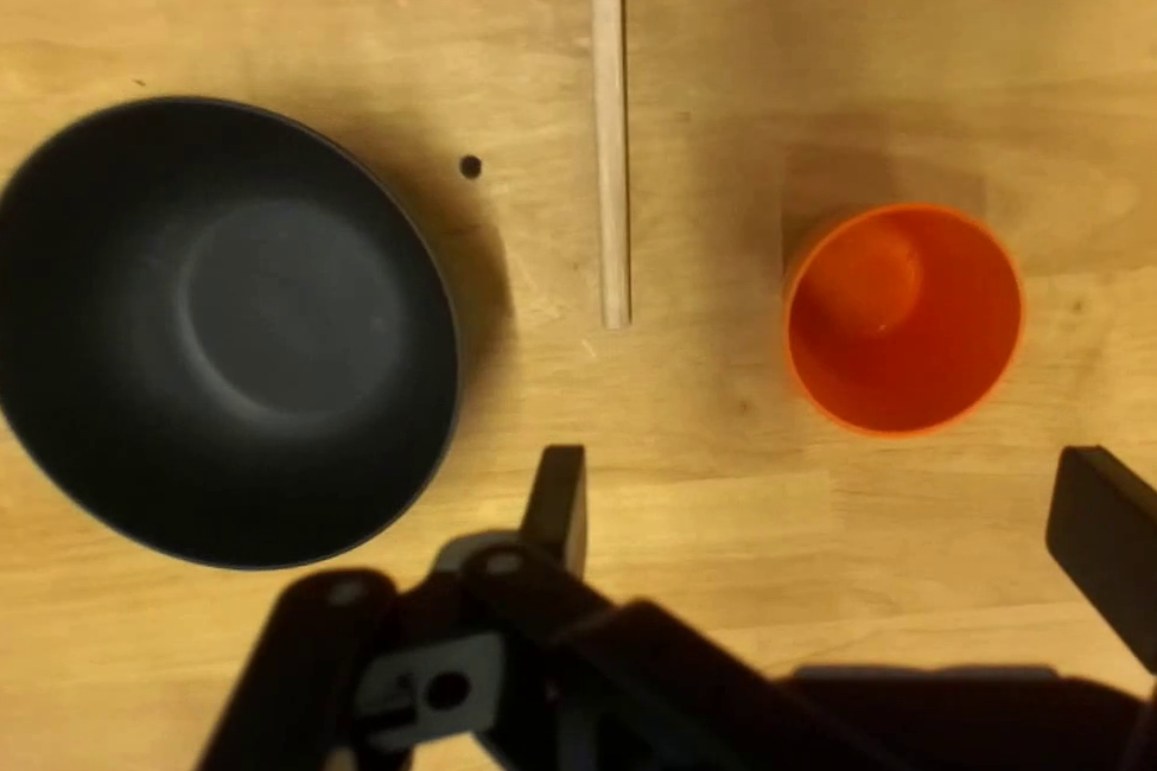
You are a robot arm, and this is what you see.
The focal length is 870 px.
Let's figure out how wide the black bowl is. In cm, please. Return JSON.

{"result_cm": 16.6}

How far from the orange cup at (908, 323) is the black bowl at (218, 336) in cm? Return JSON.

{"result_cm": 28.5}

